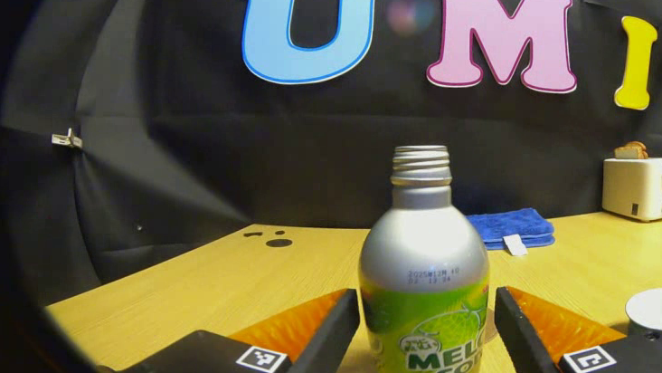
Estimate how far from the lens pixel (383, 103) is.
19.3 in
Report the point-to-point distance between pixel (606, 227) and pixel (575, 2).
23.6 in
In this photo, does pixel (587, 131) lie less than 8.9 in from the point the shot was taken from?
no
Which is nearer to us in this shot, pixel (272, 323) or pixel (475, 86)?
pixel (272, 323)
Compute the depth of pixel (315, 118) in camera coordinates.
20.4 in
